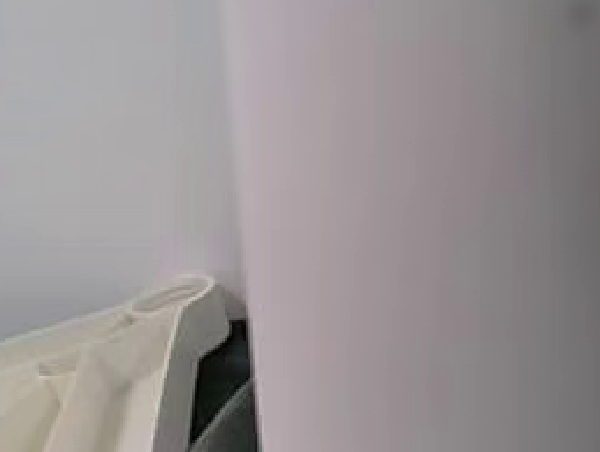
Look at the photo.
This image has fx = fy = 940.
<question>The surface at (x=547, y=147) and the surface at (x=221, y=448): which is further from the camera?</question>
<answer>The surface at (x=221, y=448)</answer>
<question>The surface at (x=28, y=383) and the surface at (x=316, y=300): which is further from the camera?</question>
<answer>The surface at (x=28, y=383)</answer>
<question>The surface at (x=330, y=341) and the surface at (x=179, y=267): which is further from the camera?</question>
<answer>The surface at (x=179, y=267)</answer>
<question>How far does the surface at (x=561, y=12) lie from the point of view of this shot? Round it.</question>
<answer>About 4 cm</answer>
